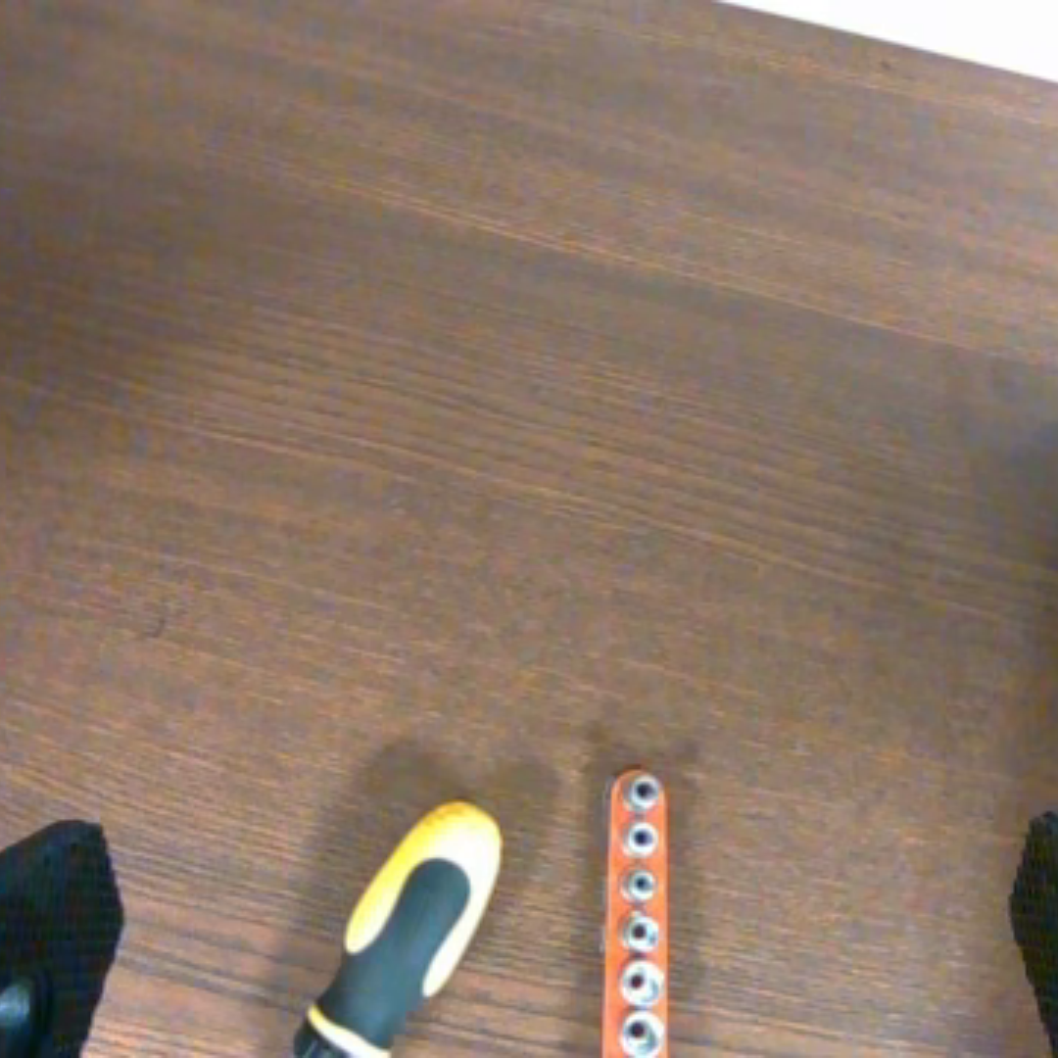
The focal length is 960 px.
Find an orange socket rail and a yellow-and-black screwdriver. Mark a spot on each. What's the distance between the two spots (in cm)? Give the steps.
Orange socket rail: at (639, 797), depth ~ 27.1 cm
Yellow-and-black screwdriver: at (415, 915), depth ~ 24.6 cm
Offset across the image ~ 6.4 cm
Depth offset = 27.1 - 24.6 = 2.5 cm
Total distance = sqrt(offset across the image**2 + depth offset**2) = sqrt(6.4**2 + 2.5**2) = 6.9 cm
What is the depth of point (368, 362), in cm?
33.6
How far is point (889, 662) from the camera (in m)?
0.31
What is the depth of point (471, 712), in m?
0.29
